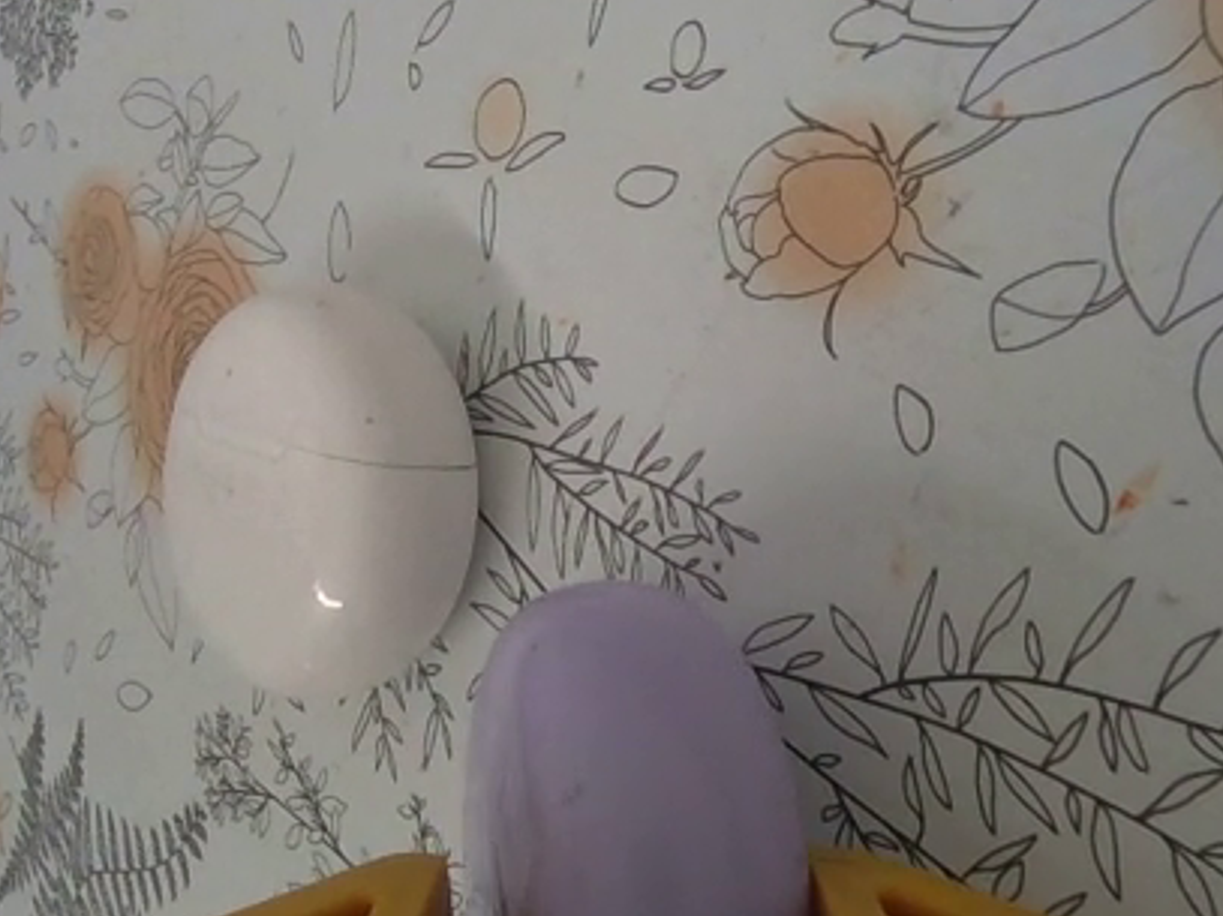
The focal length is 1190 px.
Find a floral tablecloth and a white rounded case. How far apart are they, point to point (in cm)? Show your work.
Floral tablecloth: pixel (1218, 665), depth ≈ 8.5 cm
White rounded case: pixel (320, 491), depth ≈ 12.8 cm
Gap in the image plane ≈ 7.6 cm
Depth gap = 12.8 − 8.5 = 4.3 cm
Total distance = √(gap in the image plane² + depth gap²) = √(7.6² + 4.3²) = 8.7 cm
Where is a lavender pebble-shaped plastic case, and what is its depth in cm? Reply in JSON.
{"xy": [641, 785], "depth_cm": 8.7}
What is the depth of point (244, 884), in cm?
17.6
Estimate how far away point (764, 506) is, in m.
0.112
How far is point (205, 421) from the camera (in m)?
0.143
